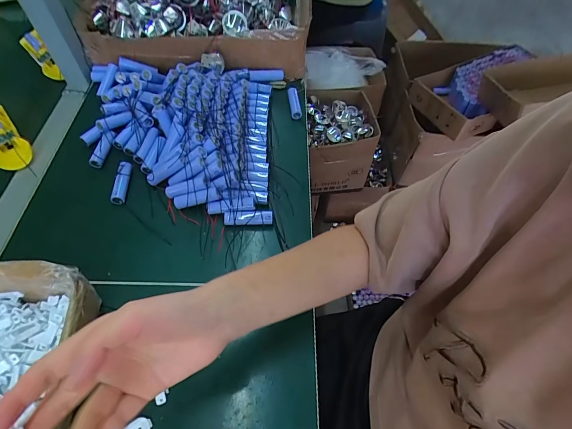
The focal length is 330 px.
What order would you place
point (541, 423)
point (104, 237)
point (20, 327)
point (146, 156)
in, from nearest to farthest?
point (541, 423)
point (20, 327)
point (104, 237)
point (146, 156)

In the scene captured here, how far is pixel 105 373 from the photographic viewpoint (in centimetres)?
23.0

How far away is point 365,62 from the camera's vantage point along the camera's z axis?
40.46 inches

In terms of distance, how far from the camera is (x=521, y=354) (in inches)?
8.49

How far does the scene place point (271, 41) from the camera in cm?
55.0

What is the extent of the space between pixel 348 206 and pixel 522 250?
1035mm

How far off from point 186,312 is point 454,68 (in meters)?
1.049

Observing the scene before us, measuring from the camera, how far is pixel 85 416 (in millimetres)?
211

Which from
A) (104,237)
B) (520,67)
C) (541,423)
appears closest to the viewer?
(541,423)

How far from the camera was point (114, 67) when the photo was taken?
0.556 m

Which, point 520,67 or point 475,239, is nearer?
point 475,239

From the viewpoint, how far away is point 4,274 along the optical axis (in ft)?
1.065

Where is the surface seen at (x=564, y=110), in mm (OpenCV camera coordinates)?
(163, -61, 193)

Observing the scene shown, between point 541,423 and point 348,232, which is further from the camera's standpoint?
point 348,232

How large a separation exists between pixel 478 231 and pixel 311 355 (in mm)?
230

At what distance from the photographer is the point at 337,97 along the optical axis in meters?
0.966

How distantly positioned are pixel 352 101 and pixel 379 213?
0.702m

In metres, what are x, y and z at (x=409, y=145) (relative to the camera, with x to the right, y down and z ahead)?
(0.450, -0.253, 1.206)

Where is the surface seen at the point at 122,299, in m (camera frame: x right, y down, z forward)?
(-0.197, 0.102, 0.396)

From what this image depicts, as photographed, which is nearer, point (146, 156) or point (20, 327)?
point (20, 327)

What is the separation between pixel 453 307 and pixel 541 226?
0.116 m

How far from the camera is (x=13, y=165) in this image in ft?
1.549

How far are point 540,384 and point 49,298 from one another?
432 millimetres
